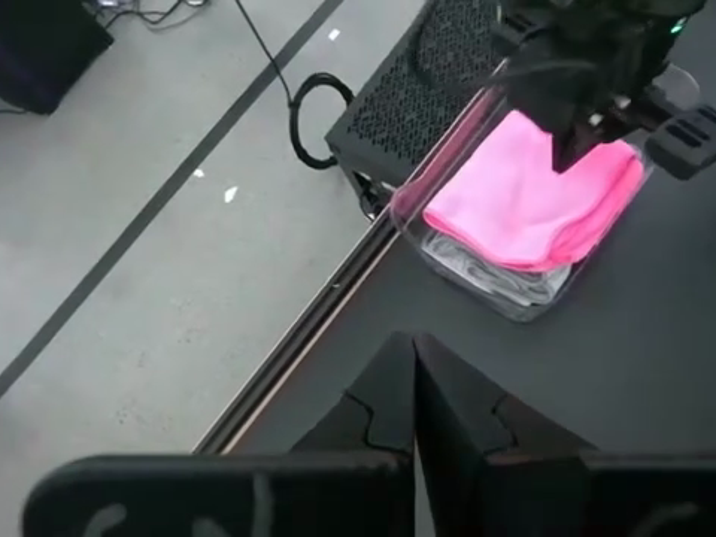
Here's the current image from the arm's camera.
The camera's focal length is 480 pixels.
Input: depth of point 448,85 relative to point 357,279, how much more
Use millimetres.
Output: 394
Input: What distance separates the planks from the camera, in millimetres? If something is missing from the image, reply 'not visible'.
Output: not visible
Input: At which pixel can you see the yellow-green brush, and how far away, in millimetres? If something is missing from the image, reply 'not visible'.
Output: not visible
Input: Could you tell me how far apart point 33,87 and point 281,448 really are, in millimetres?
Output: 2147
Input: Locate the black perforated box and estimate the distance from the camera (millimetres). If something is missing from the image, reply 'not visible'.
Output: 410,88, 947 mm
